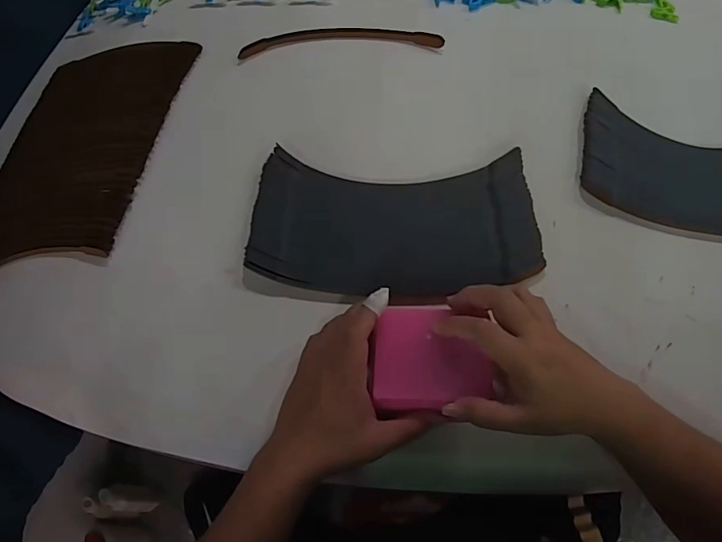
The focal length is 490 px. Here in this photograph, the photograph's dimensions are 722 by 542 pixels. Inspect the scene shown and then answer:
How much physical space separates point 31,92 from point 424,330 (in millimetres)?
761

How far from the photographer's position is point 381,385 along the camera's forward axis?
0.396 meters

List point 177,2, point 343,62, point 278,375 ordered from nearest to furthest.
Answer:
point 278,375 → point 343,62 → point 177,2

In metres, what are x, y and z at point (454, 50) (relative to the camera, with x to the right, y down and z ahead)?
(0.126, -0.299, 0.615)

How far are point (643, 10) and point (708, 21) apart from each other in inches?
5.70

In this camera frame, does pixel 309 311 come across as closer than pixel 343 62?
Yes

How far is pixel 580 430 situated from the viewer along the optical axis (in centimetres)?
35.4

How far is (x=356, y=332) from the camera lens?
0.389 m

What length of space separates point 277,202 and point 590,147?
1.218ft

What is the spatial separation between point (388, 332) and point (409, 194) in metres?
0.172

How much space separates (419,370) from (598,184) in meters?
0.300

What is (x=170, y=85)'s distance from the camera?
2.050ft

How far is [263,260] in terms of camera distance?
502mm

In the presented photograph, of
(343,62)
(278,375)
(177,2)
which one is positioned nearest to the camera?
(278,375)

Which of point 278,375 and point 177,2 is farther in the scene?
point 177,2

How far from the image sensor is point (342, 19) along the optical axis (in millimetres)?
666

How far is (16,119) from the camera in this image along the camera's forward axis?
2.079 ft

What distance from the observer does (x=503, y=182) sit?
0.514m

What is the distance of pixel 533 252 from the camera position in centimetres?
47.9

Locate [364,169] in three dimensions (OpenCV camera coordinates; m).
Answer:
(0.003, -0.111, 0.533)

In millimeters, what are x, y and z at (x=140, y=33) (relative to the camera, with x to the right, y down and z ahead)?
(-383, -385, 698)

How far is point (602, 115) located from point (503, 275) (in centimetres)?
26.6
